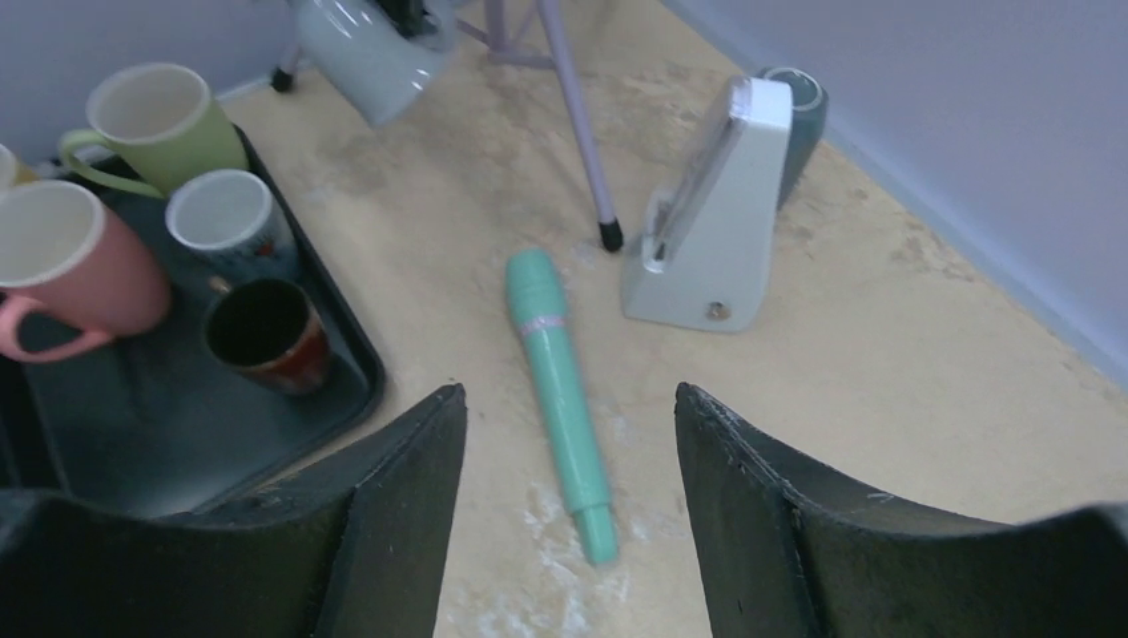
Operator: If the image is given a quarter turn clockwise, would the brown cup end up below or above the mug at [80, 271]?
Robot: below
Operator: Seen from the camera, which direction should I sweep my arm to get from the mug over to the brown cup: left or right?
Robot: right
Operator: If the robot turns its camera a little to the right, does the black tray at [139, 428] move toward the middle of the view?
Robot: no
